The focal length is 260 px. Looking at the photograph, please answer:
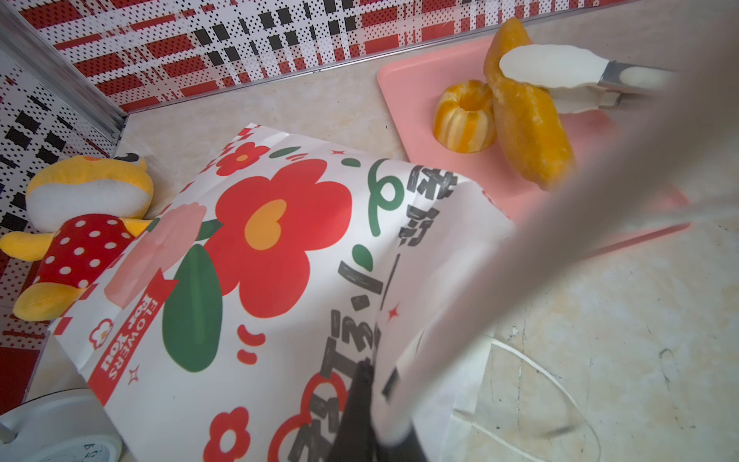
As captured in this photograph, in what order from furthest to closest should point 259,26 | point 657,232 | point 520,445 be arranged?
point 259,26 > point 657,232 > point 520,445

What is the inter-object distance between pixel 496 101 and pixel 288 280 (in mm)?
287

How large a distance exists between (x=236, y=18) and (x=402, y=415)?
0.565 meters

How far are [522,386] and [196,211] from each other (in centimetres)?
29.3

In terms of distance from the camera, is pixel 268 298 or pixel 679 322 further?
pixel 679 322

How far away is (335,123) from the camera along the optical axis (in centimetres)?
40.2

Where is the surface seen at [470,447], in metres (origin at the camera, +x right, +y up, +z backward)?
(0.079, -0.170, -0.214)

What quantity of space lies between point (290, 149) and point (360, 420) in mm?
173

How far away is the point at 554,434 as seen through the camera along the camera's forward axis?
21.3 cm

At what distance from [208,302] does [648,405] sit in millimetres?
341

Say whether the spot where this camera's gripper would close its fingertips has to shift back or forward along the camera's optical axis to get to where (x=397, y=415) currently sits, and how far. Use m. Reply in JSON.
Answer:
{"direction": "back", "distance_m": 0.029}

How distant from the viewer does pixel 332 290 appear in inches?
4.85

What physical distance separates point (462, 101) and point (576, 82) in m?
0.128

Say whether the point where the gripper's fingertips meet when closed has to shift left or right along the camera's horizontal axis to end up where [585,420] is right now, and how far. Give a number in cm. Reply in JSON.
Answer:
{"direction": "right", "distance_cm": 17.6}

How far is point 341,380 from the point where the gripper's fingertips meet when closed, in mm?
17

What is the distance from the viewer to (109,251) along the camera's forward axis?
10.76 inches

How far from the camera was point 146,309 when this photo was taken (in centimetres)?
14.4

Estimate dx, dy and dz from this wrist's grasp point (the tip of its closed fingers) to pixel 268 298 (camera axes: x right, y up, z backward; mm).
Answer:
(-51, 19, -33)

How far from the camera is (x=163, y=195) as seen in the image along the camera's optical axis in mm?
367

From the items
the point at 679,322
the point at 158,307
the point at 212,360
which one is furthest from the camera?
the point at 679,322

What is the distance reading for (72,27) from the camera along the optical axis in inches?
14.97

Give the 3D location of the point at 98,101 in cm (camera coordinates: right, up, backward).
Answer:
(-48.3, 20.8, -45.0)

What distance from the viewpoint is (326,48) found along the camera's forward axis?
492 mm

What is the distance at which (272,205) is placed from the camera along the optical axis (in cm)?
15.5

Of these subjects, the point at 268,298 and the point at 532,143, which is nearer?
the point at 268,298

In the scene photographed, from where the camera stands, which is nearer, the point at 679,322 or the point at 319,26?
the point at 679,322

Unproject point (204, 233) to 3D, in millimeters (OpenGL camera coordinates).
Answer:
(-104, -2, -158)
